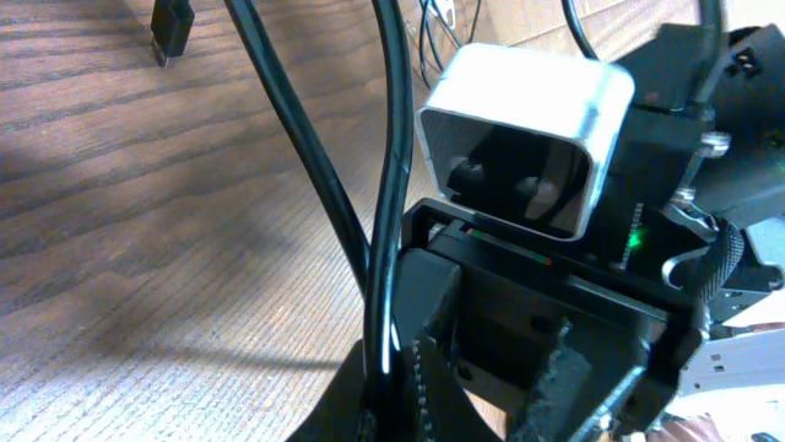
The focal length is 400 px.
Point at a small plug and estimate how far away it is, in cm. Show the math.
Pixel: (176, 25)
Edge pixels: (153, 33), (188, 33)
Size in the image = 188 - 153 = 35 px
Real size: about 1.4 cm
Distance from the camera = focal length * real size / size in the image = 400 * 1.4 / 35 = 16.0 cm
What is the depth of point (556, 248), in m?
0.13
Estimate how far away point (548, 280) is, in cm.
12.3
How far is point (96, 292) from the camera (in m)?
0.14
